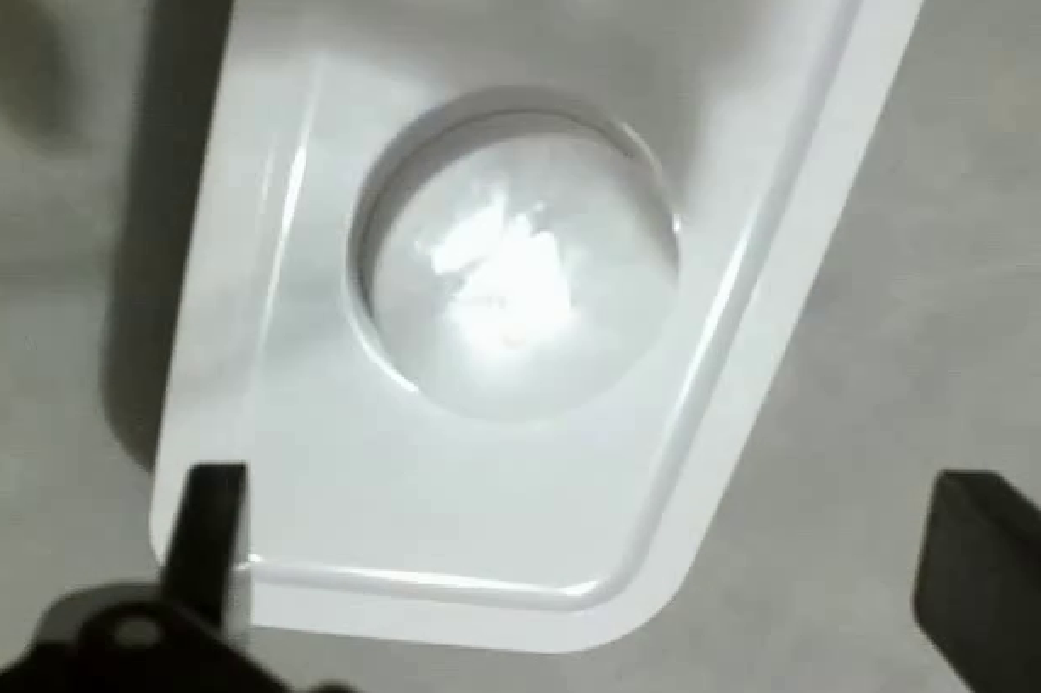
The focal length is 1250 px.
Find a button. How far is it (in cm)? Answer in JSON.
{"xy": [523, 269], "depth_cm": 20.1}
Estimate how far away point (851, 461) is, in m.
0.28
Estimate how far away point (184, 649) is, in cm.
11.2
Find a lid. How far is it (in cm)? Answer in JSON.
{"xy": [450, 501], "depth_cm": 23.2}
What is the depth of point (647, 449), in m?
0.23
